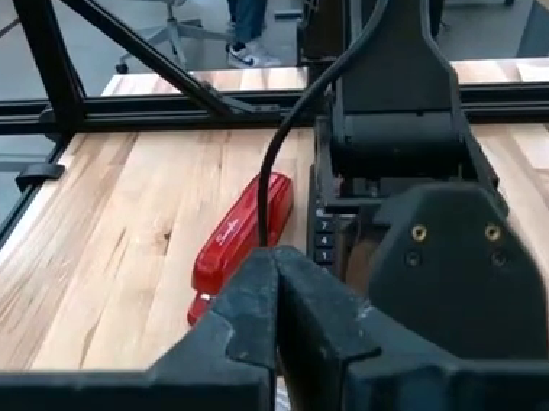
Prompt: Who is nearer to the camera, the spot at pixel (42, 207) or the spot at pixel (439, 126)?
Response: I'd say the spot at pixel (439, 126).

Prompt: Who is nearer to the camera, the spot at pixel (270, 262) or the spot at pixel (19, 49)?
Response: I'd say the spot at pixel (270, 262).

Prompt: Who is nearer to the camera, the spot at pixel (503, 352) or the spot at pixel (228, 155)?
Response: I'd say the spot at pixel (503, 352).

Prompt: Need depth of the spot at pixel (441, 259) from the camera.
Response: It's 0.164 m away.

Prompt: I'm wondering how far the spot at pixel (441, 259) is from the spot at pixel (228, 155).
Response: About 0.461 m, straight-line.

